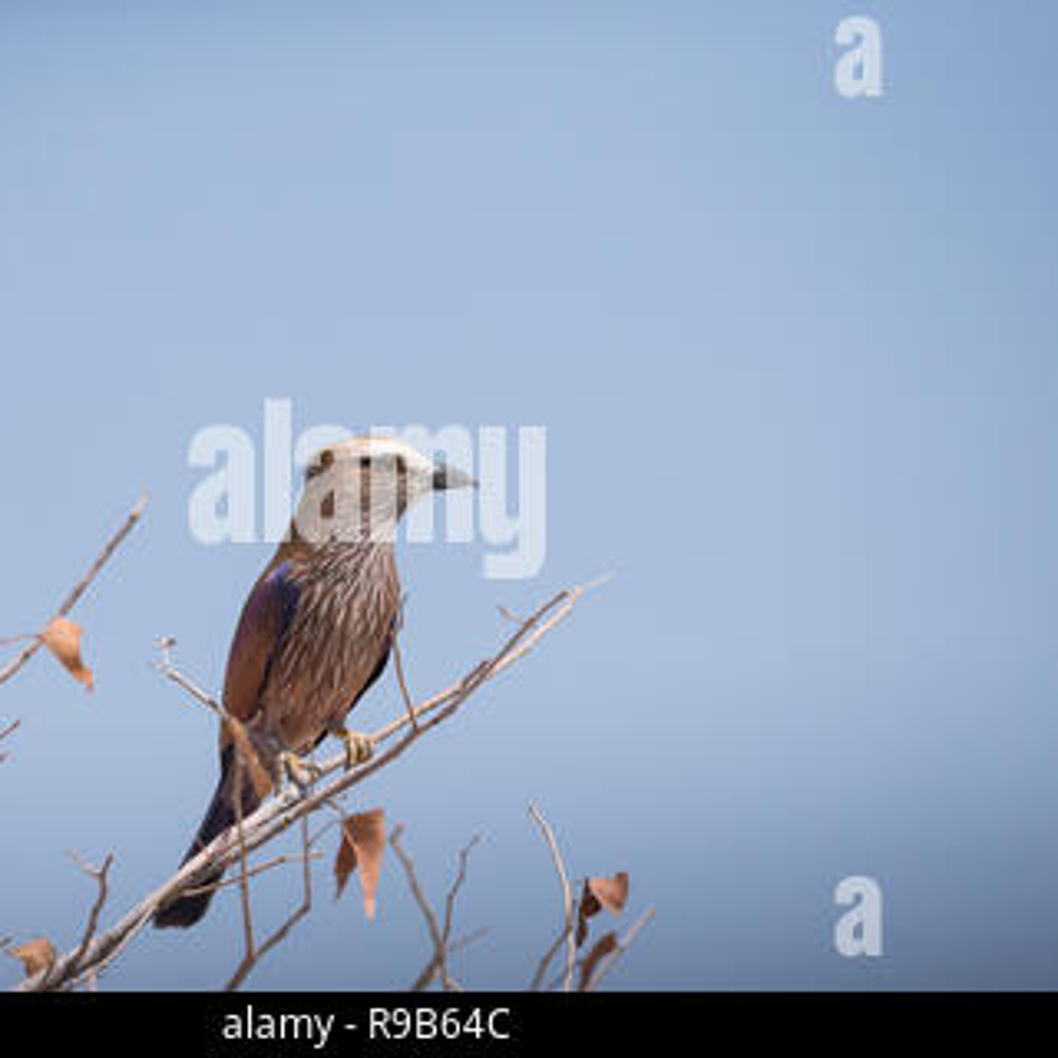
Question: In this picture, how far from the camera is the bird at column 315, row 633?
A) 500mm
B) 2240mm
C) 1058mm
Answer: C

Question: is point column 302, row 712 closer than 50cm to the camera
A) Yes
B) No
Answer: B

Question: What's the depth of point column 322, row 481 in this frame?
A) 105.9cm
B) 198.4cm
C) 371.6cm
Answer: A

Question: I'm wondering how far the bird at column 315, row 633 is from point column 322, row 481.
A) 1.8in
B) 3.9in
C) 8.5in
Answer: B

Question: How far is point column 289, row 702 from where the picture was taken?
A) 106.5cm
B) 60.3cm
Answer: A

